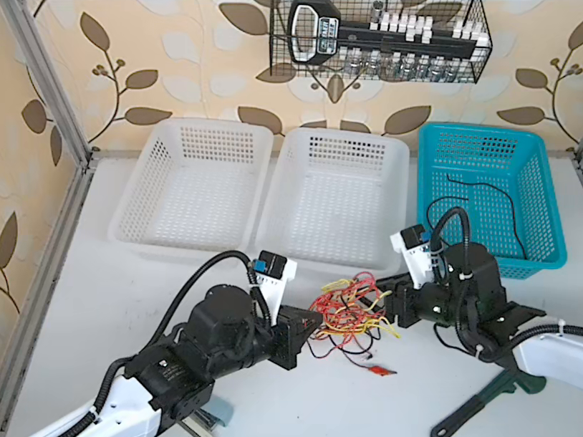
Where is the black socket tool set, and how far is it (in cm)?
(318, 33), 85.5 cm
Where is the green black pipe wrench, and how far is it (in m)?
(439, 431), 0.832 m
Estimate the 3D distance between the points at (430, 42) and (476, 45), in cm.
7.7
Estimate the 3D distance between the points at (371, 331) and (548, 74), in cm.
70.1
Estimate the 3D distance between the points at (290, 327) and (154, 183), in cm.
57.2
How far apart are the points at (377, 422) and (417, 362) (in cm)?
13.0
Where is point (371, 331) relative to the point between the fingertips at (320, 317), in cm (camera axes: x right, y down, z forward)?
7.1, 1.5, -2.0
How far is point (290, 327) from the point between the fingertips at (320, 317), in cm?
11.2
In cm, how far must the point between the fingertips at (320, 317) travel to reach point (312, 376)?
18.7
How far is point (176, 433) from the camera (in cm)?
84.3
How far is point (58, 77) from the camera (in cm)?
110.8
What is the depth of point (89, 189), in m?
1.175
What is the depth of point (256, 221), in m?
0.980
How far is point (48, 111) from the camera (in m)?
1.132
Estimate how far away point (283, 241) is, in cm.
106.5
